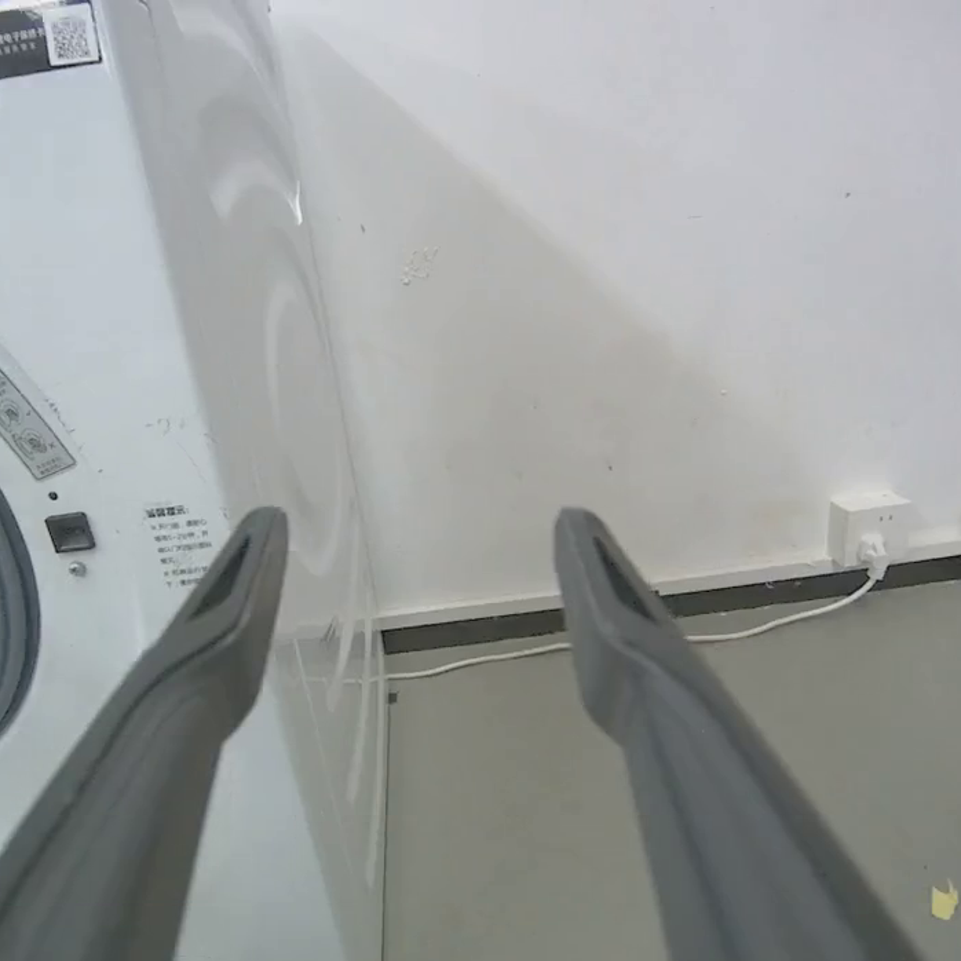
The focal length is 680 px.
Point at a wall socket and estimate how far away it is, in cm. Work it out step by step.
Location: (868, 511)
Opposite edges: (829, 530), (910, 530)
Size in pixels = 910 - 829 = 81 px
Actual size ≈ 10.8 cm
Distance from the camera = focal length · actual size / size in pixels = 680 · 10.8 / 81 = 90.7 cm
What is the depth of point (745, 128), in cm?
76.9
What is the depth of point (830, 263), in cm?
81.9
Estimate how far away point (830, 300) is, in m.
0.834
